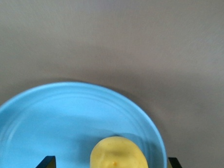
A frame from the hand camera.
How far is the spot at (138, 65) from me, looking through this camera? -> 20.0 cm
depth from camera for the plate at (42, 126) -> 20.3 cm
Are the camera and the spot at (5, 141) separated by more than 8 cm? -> yep
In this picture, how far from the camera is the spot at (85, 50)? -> 19.6 cm
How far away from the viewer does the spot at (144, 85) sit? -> 20.4 cm
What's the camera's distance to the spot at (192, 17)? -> 19.2 cm
